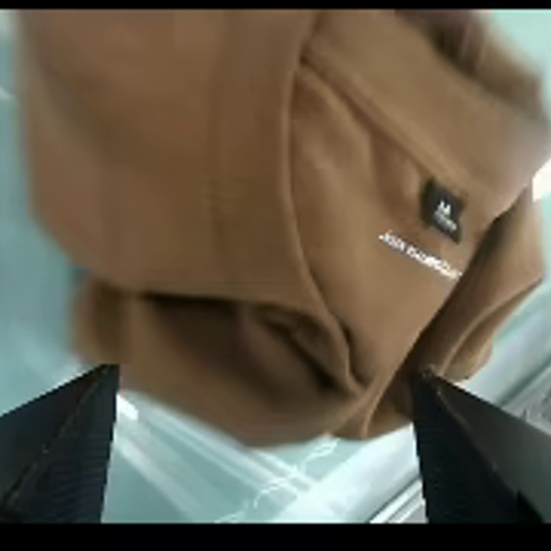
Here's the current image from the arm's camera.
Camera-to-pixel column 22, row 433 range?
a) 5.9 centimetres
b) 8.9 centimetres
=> b) 8.9 centimetres
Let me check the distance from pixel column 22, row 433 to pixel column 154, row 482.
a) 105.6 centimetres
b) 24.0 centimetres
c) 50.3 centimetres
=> b) 24.0 centimetres
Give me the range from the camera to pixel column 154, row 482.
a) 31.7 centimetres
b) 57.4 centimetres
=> a) 31.7 centimetres
